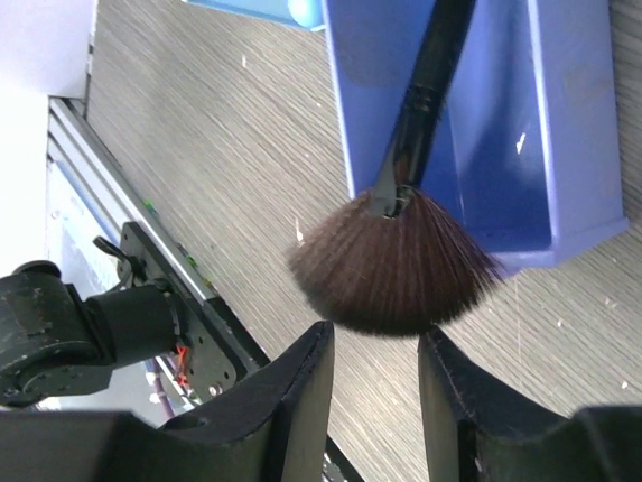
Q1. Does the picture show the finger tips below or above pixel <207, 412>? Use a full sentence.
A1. The finger tips appear above pixel <207, 412> in the picture.

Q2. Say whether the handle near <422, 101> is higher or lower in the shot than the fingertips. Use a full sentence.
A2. In the shot, the handle near <422, 101> appears higher than the fingertips.

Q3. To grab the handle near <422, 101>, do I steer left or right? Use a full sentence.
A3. The side of the gripper that the handle near <422, 101> is on is the right.

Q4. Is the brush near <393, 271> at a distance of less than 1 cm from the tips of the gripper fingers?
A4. No

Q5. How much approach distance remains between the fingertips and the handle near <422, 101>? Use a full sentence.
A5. Measured along the approach axis, the fingertips are short of the handle near <422, 101> by 6 cm.

